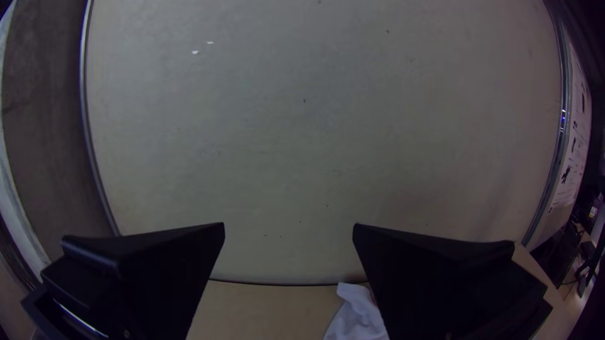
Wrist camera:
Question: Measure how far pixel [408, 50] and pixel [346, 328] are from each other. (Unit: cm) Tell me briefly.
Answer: About 54.0 cm apart.

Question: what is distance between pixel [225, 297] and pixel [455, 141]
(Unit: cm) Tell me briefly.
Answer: Somewhere around 59.8 cm.

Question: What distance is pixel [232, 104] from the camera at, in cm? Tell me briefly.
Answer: 33.4 cm or so.

